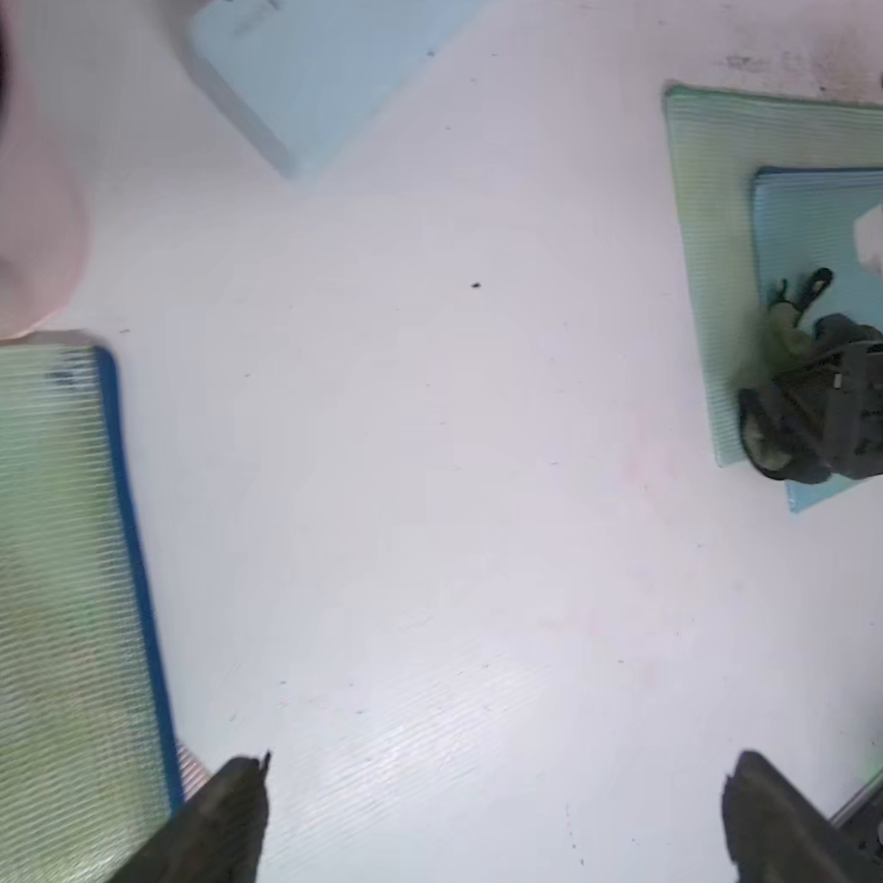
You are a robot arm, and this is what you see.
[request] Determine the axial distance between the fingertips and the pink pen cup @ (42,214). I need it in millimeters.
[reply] 117
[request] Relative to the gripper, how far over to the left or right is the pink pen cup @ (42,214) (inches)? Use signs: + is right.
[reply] -5.3
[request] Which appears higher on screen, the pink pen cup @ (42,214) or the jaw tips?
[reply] the pink pen cup @ (42,214)
